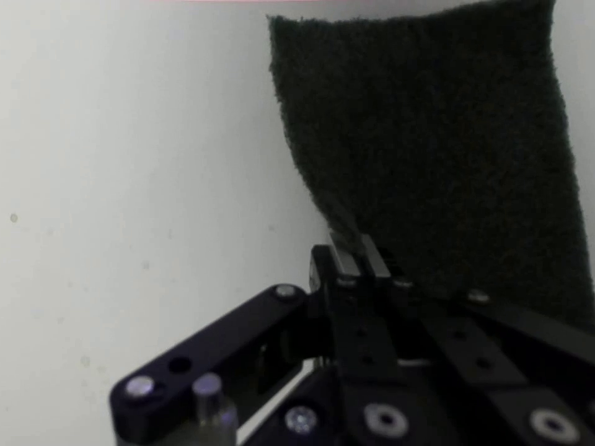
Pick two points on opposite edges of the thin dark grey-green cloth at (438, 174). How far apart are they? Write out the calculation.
Real span ≈ 10.0 cm
Opposite edges: (311, 192), (573, 156)
Span in pixels = √((573 - 311)² + (192 - 156)²) = 264 px
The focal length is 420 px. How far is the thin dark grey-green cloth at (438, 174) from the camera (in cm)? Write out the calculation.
Distance from the camera = focal length · real span / span in pixels = 420 · 10.0 / 264 = 15.9 cm
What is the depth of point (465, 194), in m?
0.17
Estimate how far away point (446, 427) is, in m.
0.08
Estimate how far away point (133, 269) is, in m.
0.21
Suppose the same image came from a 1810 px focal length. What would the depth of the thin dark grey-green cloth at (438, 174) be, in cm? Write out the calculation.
Distance from the camera = focal length · real span / span in pixels = 1810 · 10.0 / 264 = 68.6 cm
